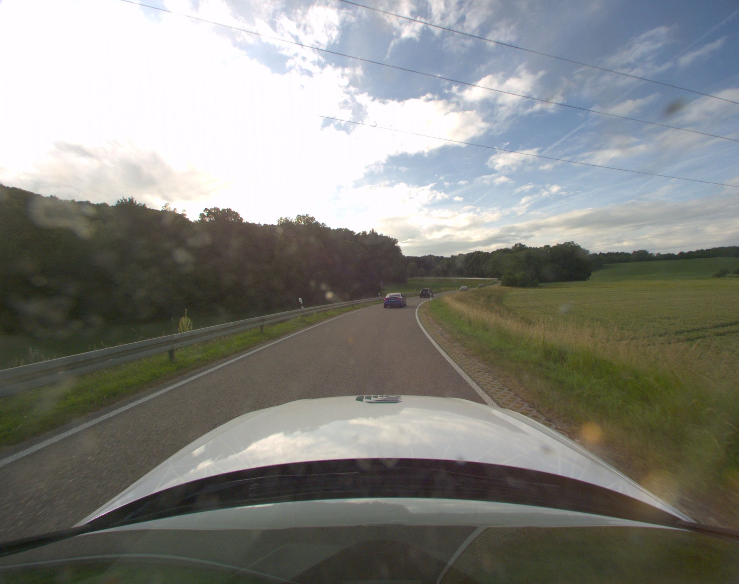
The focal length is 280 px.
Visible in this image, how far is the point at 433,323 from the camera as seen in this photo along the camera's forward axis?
14.0 meters

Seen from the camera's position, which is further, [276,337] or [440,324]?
[440,324]

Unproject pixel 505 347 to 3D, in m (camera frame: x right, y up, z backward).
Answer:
(3.53, -1.52, -7.46)

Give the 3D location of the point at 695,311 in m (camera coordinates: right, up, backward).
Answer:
(36.49, -2.40, -31.44)

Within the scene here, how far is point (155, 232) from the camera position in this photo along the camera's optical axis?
5787 cm

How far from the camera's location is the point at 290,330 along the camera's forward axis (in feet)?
36.5

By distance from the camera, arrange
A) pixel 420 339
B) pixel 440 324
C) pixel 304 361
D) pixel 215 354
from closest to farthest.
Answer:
pixel 304 361 < pixel 215 354 < pixel 420 339 < pixel 440 324

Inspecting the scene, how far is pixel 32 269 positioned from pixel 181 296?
20740mm

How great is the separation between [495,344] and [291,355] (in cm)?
537

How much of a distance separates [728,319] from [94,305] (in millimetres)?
87740

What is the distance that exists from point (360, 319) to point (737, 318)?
3700 centimetres

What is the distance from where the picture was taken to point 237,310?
6148 cm

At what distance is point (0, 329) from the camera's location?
43393 millimetres

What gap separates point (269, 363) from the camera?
6.13 m

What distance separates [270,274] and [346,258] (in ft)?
74.1

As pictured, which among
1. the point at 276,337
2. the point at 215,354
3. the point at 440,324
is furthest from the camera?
the point at 440,324

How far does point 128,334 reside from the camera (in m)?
43.3

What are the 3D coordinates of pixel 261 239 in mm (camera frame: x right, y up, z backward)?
(-27481, 12130, -66957)

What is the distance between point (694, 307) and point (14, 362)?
3093 inches

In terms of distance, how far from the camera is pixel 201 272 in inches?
2339

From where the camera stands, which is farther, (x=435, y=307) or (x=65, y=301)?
(x=65, y=301)

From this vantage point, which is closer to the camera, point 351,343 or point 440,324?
point 351,343

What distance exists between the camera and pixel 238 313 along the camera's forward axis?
6115 cm
